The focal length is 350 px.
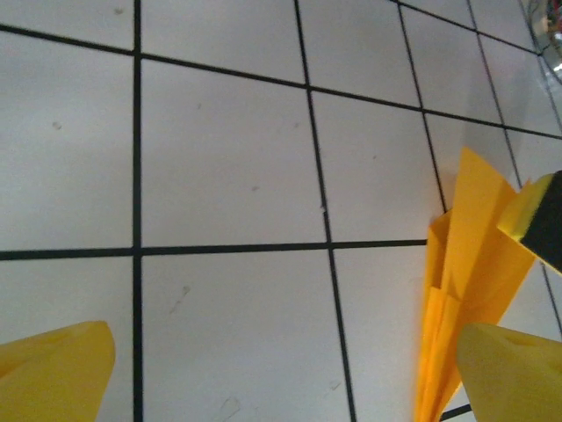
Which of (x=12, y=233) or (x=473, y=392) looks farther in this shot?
(x=12, y=233)

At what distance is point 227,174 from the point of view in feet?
0.585

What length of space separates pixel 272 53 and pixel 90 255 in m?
0.154

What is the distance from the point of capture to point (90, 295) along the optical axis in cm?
13.9

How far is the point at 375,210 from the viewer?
214mm

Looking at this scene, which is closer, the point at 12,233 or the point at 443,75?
the point at 12,233

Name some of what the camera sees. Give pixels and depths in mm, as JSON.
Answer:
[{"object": "plane", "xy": [465, 289], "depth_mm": 218}]

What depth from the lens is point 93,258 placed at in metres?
0.142

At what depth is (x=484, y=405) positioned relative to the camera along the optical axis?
3.22 inches

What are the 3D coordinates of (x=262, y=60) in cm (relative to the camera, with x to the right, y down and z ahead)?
(-1.0, -9.2, 20.8)

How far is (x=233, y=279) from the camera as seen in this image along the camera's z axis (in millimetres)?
165

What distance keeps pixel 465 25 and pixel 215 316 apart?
0.343 m

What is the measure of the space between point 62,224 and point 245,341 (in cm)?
9.3

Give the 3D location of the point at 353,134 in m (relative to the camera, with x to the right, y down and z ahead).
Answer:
(0.048, -0.050, 0.223)

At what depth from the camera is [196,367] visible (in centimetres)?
14.8

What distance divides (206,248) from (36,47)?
0.387ft

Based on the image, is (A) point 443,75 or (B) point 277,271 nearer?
(B) point 277,271

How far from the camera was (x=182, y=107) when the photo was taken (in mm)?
177
